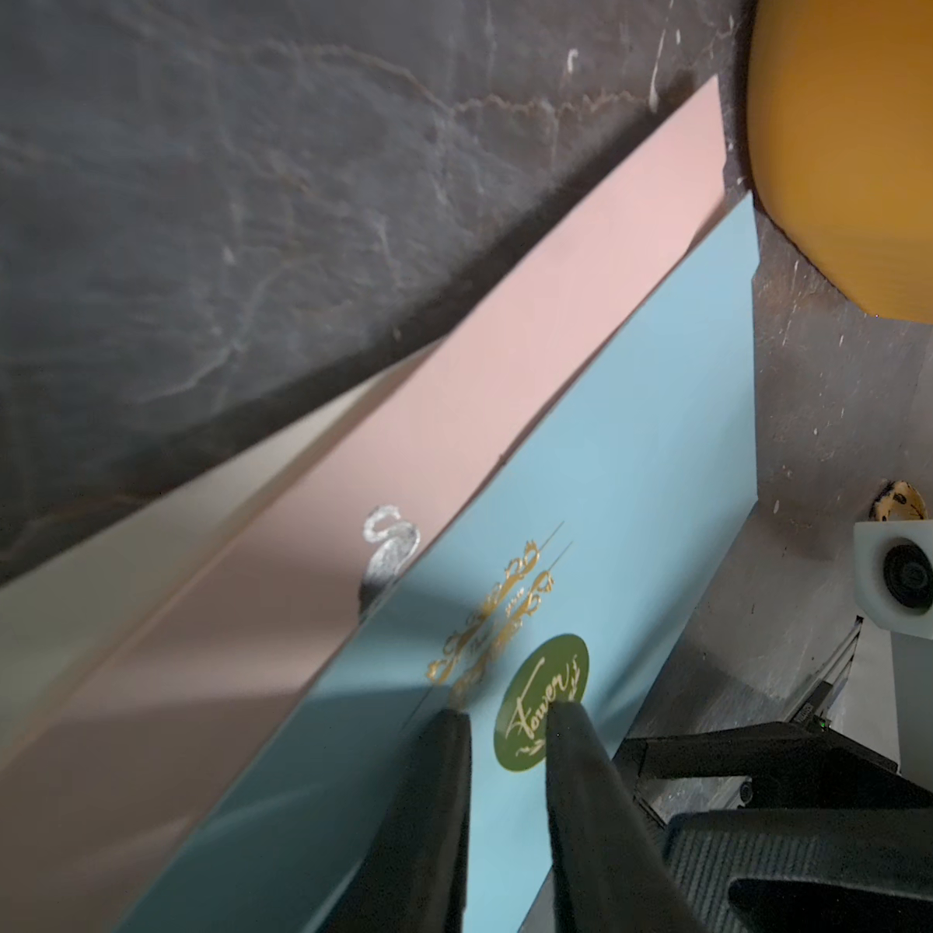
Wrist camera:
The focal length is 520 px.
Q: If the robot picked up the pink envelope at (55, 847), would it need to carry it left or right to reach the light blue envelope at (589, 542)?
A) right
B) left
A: A
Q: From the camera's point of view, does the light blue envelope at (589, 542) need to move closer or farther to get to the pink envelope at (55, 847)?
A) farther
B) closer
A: B
